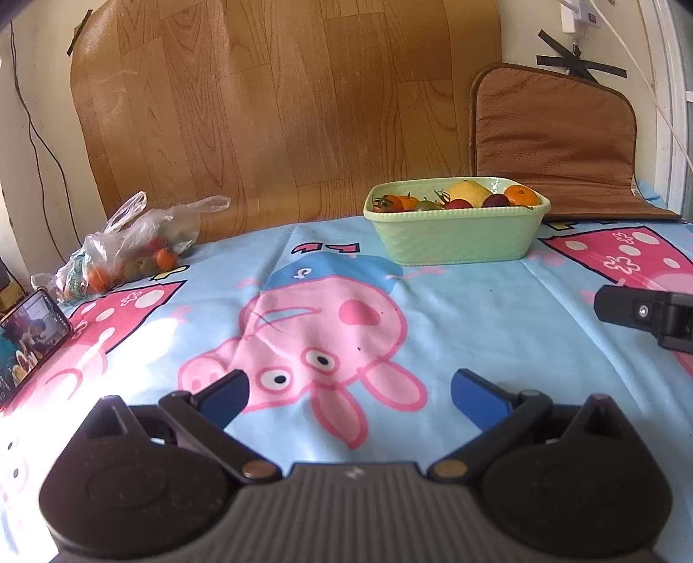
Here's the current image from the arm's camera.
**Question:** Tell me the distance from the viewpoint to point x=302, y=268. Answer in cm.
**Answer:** About 31.1 cm

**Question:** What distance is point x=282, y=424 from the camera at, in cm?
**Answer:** About 15.1 cm

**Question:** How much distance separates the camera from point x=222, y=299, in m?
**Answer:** About 0.276 m

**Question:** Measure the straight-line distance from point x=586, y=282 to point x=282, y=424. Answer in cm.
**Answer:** About 24.7 cm

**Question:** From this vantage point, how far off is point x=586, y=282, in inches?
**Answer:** About 8.5 in

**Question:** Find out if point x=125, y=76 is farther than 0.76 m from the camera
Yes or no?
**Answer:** No

